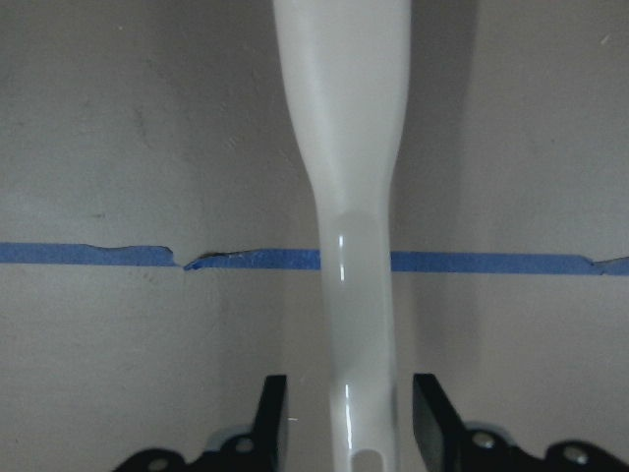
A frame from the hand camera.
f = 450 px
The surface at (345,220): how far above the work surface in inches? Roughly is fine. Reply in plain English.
Its height is 2 inches.
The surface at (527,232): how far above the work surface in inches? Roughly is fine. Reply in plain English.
It's 0 inches up.
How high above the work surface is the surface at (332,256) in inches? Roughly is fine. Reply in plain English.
Its height is 2 inches.
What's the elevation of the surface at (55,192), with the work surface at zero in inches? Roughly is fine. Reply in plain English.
It's 0 inches up.
